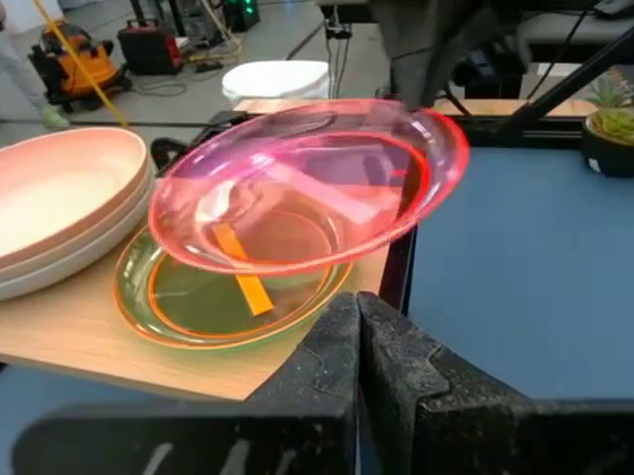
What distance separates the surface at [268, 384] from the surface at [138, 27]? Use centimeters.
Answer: ~431.8 cm
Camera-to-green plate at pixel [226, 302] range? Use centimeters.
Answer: ~25.7 cm
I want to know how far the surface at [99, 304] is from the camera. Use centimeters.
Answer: ~27.2 cm
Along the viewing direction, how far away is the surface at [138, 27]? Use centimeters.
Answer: ~366.7 cm
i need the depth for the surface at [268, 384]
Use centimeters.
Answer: ~6.2 cm
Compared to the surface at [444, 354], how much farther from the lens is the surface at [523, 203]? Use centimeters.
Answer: ~45.4 cm
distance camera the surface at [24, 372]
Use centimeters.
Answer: ~41.9 cm
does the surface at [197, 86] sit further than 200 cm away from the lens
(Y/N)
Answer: Y
